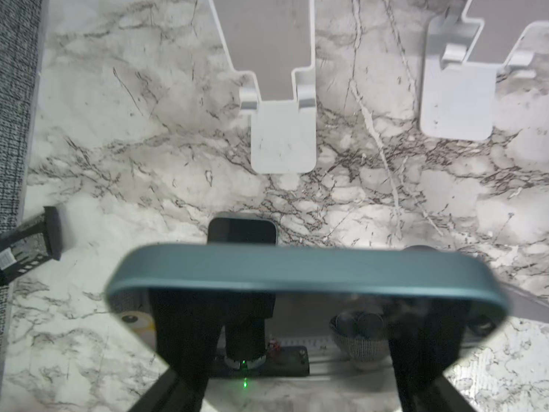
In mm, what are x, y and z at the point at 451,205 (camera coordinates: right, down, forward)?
(170, 0, 223)

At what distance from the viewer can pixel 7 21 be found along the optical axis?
0.330 meters

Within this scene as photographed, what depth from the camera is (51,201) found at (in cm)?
28.7

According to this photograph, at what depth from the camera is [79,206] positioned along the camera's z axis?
28.2 cm

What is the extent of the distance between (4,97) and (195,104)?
252mm

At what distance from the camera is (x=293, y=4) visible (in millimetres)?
154

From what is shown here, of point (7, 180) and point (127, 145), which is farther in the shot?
point (7, 180)

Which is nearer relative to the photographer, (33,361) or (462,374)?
(462,374)

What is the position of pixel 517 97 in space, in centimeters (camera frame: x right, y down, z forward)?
(23.1, -9.7, 21.7)

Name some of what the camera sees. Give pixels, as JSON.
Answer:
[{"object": "phone", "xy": [305, 268]}]

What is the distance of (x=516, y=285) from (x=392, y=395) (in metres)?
0.238

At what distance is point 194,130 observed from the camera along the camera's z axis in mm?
264

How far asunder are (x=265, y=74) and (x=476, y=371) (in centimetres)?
30.8

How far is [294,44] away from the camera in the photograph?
0.174 m

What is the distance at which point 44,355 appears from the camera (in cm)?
28.3

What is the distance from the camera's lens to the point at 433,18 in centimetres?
23.2

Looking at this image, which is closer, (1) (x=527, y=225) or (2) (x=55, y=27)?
(1) (x=527, y=225)

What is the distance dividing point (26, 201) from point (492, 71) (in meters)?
0.487
